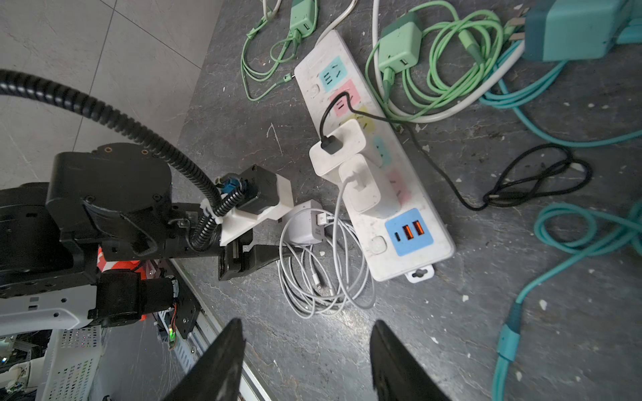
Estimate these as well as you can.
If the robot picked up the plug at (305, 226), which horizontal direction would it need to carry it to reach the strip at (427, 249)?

right

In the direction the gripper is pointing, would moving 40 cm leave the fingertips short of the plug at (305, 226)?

Nope

